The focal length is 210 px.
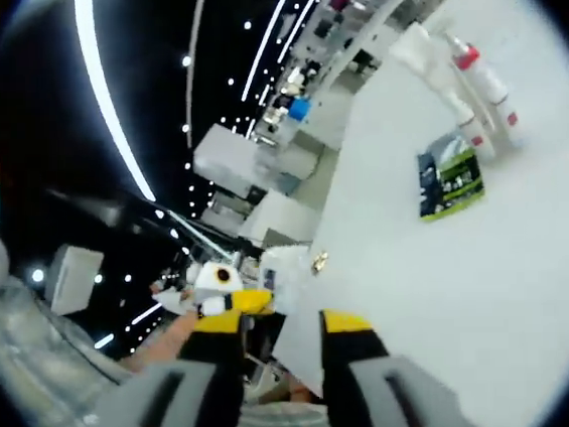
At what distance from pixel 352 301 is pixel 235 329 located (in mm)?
302

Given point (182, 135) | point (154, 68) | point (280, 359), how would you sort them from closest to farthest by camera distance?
point (280, 359) → point (154, 68) → point (182, 135)

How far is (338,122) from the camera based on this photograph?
2.497 meters

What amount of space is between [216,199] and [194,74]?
11.503ft

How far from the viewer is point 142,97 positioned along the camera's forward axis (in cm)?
202.8

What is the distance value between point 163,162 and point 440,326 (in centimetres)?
437.8

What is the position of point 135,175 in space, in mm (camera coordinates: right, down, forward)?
(-2113, -550, 2422)

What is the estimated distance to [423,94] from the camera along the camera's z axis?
0.366m

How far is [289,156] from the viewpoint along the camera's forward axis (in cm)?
355.5

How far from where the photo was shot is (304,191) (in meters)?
3.672

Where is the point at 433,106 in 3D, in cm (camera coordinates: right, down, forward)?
(31.3, -22.8, 31.8)

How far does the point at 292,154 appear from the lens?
354.8 centimetres

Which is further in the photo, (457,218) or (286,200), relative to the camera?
(286,200)

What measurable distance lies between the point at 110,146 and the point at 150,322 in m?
4.457

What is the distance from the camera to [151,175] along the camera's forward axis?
11.073 ft

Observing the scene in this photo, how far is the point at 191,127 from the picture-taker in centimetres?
384.8

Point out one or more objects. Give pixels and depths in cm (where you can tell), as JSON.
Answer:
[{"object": "white tube", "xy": [420, 49]}, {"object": "green box", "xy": [451, 183], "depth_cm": 23.1}, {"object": "white table", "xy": [445, 311], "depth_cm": 16.5}]
